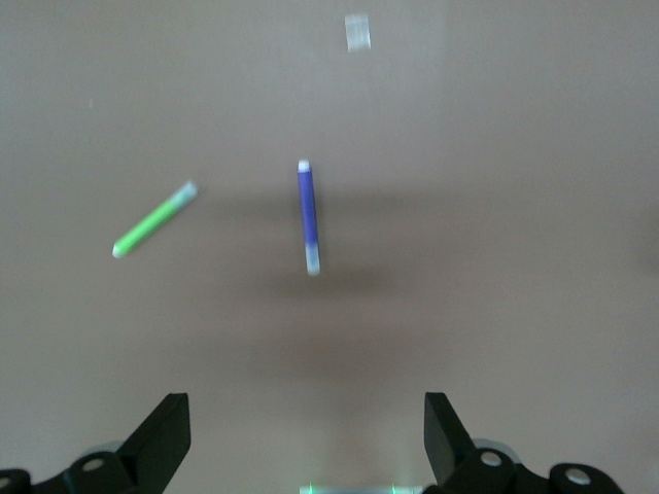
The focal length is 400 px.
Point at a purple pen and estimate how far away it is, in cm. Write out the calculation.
Pixel: (307, 215)
Opposite edges: (303, 159), (314, 275)
Size in the image = √((314 − 303)² + (275 − 159)²) = 117 px
Physical size ≈ 14.3 cm
Distance from the camera = focal length × physical size / size in the image = 400 × 14.3 / 117 = 48.9 cm
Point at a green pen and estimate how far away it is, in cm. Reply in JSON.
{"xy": [152, 221], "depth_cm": 47.9}
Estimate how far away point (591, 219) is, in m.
0.475
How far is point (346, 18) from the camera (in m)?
0.410
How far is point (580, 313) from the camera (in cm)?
51.6
